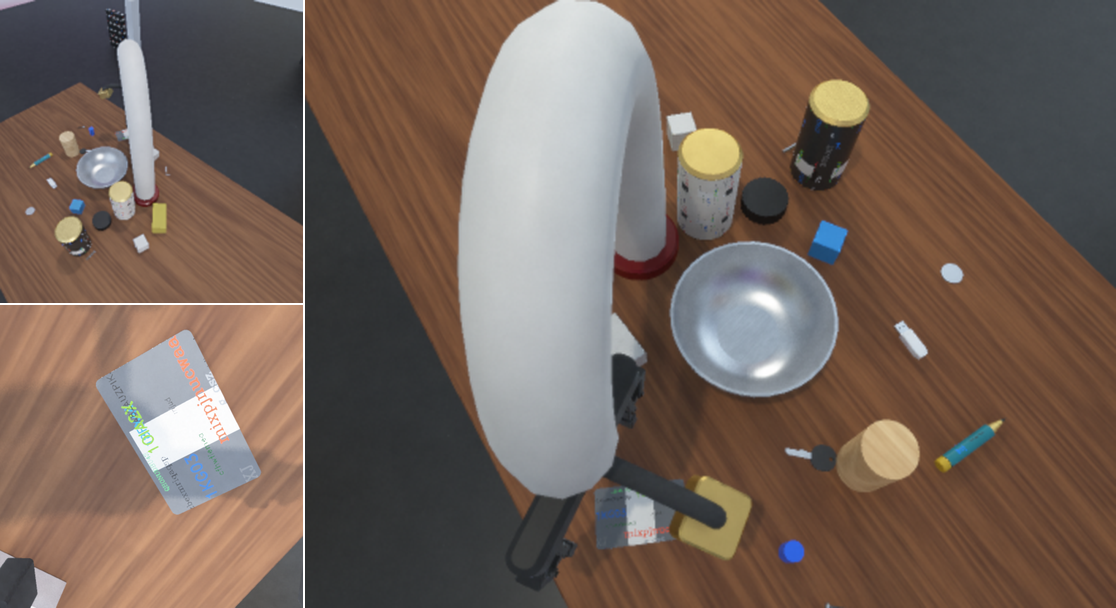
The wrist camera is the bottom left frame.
Ranking point [281, 401] and point [90, 516] by depth, the farther comes out as point [90, 516].
From the viewpoint of this photo, the card at [179, 423] is 18.9 cm away.
Measured from the camera, point [81, 403] is 19.0 cm away.
In this image, the depth of point [258, 349] is roughly 17.5 cm.
Point [221, 405] has a depth from the camera of 18.4 cm.
Seen from the camera, point [290, 521] lies at a depth of 20.5 cm.
Along the camera's viewing axis, point [132, 405] is 18.8 cm out.
The direct distance between the card at [179, 423] and point [90, 516] works out to 7.6 cm.
